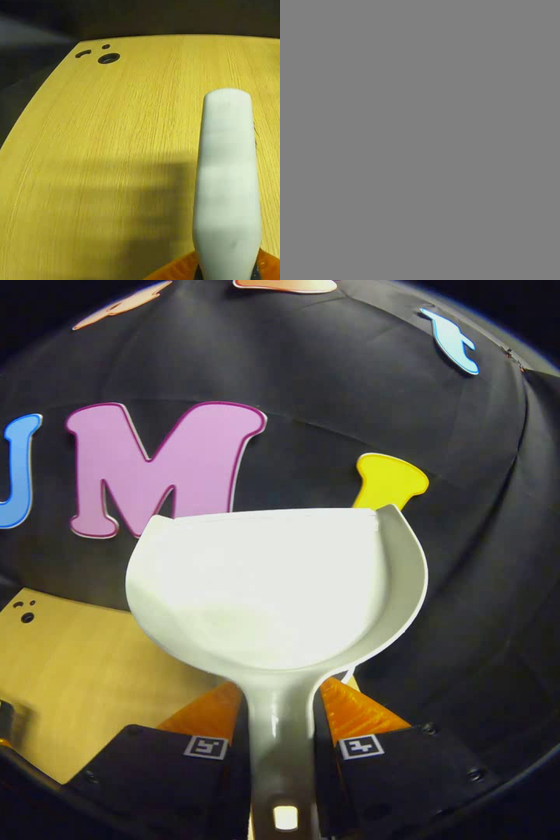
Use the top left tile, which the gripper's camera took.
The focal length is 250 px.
**Question:** Between the small broom at pixel (228, 167) and the desktop at pixel (80, 167), which is further from where the shot was taken?
**Answer:** The desktop.

**Question:** Pick the nearer of point (123, 175) and point (76, 77).
**Answer:** Point (123, 175).

**Question:** Given point (145, 175) and point (189, 82), return the one closer to the camera.
**Answer:** Point (145, 175).

**Question:** Judge whether point (170, 89) lies more than 10 inches away from the camera. Return a boolean.
**Answer:** True

**Question:** Which is closer: point (25, 193), point (278, 77)?
**Answer:** Point (25, 193).

**Question:** Distance, the desktop at pixel (80, 167) to the small broom at pixel (228, 167)? Use inches. Roughly is fine.
**Answer:** Around 11 inches.

